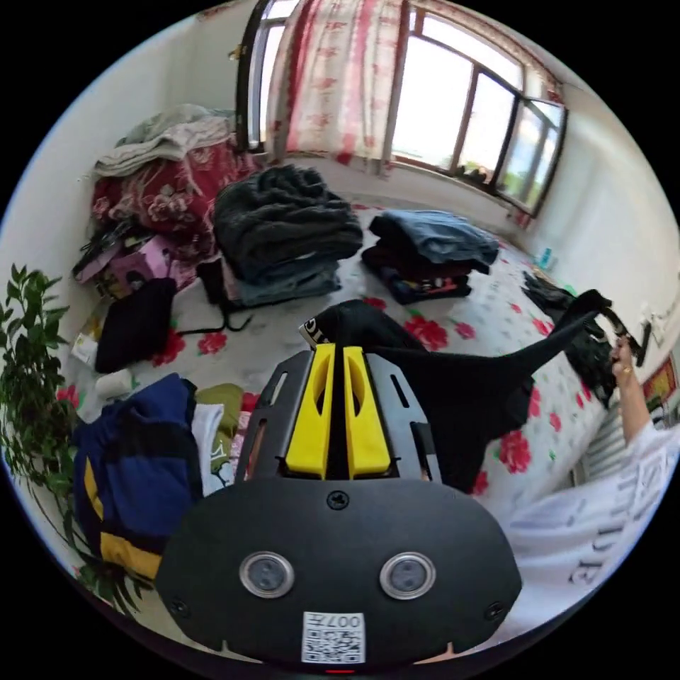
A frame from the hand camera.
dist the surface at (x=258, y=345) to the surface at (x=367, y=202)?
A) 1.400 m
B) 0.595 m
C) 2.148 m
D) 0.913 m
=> A
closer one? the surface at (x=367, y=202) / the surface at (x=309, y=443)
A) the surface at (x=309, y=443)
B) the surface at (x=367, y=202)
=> A
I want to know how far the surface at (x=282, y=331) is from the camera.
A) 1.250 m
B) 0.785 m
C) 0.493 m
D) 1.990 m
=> C
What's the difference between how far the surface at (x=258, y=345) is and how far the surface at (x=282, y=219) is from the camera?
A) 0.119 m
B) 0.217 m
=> A
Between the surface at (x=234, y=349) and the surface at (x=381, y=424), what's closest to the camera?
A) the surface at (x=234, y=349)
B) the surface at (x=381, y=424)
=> B
